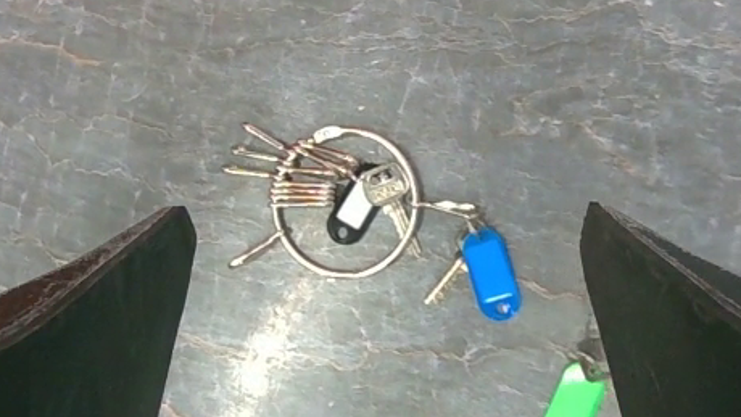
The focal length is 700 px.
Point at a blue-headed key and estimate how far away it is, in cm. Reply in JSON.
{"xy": [490, 269], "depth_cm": 36.1}
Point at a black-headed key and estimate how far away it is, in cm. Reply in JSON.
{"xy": [347, 210], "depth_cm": 38.4}
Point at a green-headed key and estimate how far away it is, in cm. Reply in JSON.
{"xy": [571, 409], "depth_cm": 34.7}
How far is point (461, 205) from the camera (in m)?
0.38
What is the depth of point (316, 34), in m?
0.40
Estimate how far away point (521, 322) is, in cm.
36.2
